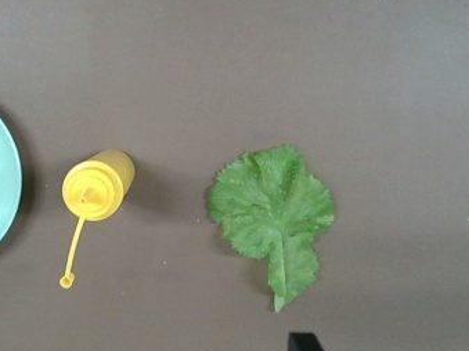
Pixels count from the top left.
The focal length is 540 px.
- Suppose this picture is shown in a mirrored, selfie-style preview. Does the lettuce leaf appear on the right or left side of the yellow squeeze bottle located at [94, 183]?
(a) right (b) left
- b
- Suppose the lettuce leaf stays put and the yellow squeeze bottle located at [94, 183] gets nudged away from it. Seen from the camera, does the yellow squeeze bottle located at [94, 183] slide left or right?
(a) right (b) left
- b
